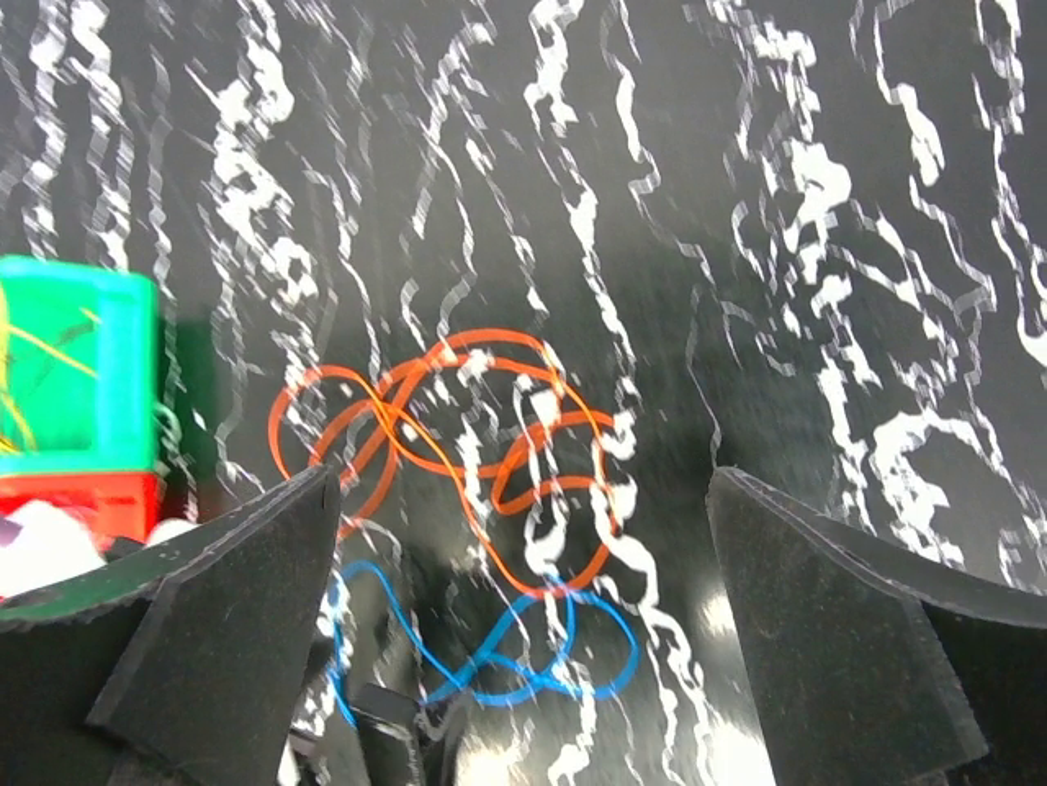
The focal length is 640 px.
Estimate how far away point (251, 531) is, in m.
0.103
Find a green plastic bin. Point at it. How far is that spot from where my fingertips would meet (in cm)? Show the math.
Where the fingertips would meet: pixel (522, 483), depth ≈ 14.9 cm
Green plastic bin: pixel (118, 402), depth ≈ 36.4 cm
Forward = object depth - fingertip depth = 36.4 - 14.9 = 21.5 cm
Right of the fingertips ≈ -23.4 cm
Down from the fingertips ≈ -1.8 cm
Distance = √(forward² + right² + down²) = √(21.5² + (-23.4)² + (-1.8)²) = 31.8 cm
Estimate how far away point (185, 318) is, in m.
0.413
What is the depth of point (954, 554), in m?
0.291
